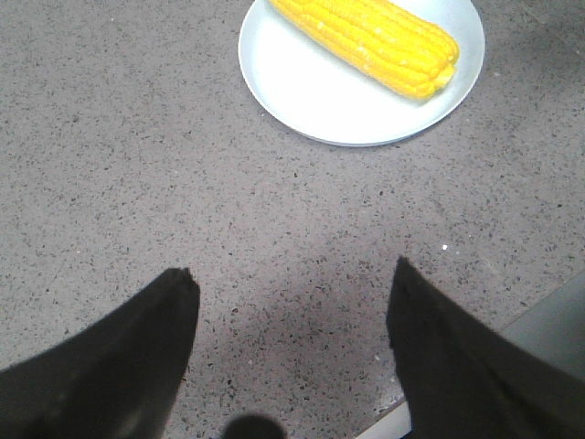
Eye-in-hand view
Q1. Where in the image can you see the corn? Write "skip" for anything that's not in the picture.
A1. (366, 38)

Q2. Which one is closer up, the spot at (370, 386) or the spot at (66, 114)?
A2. Weighing the spot at (370, 386) against the spot at (66, 114) for camera distance, the nearer is the spot at (370, 386).

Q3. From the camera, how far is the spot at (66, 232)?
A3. From where the picture was taken, the spot at (66, 232) is about 0.318 m away.

